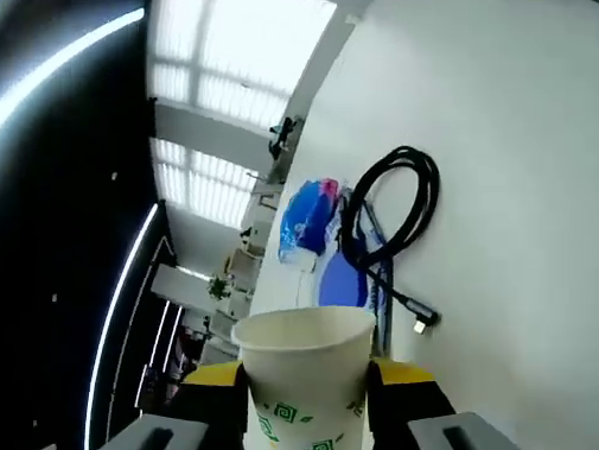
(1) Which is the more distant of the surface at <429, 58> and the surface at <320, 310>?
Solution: the surface at <429, 58>
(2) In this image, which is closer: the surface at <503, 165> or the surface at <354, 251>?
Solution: the surface at <503, 165>
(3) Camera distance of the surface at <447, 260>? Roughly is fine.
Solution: approx. 151 mm
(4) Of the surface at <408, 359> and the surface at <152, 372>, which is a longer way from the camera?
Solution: the surface at <152, 372>
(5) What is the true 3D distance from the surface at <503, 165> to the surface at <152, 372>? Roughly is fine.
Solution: approx. 3855 mm
